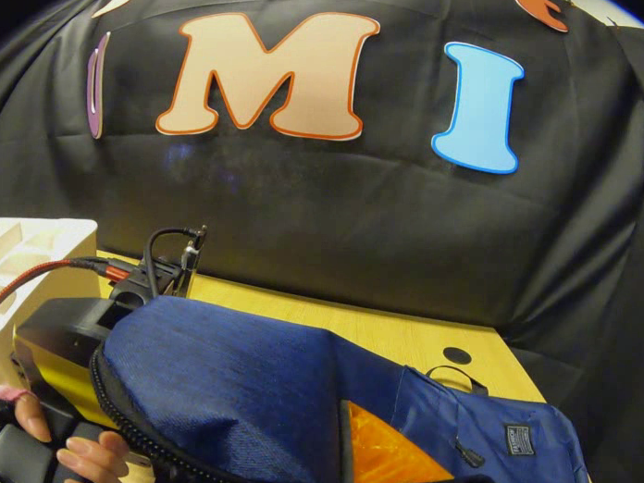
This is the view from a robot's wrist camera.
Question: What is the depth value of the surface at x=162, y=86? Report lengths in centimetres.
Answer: 43.8 centimetres.

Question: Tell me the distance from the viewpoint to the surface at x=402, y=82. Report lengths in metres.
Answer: 0.409 metres.

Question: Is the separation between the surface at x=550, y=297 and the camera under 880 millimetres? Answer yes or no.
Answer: Yes.

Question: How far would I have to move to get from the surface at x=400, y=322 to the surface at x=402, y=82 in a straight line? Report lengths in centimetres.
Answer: 47.1 centimetres.

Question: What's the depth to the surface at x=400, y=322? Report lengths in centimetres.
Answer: 49.3 centimetres.

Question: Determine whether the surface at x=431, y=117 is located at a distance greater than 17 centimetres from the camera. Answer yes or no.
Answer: Yes.

